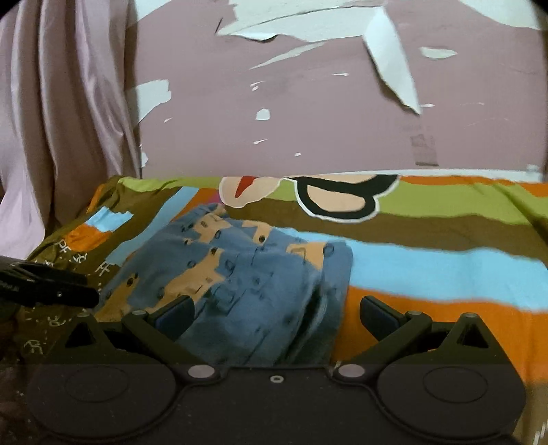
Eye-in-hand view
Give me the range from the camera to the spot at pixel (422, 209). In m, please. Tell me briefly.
Approximately 0.283 m.
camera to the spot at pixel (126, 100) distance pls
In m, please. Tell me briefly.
0.490 m.
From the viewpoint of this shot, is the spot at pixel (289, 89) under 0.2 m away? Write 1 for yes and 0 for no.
0
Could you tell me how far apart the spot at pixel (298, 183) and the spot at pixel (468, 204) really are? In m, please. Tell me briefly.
Straight line: 0.250 m.
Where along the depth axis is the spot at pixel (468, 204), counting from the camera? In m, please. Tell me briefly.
0.258 m, roughly.
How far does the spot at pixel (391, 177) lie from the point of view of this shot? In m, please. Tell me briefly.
Close to 0.358 m.
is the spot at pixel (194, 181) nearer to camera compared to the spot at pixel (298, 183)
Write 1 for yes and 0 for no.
0
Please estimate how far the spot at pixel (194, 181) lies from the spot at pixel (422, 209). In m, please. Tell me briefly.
Roughly 0.395 m.
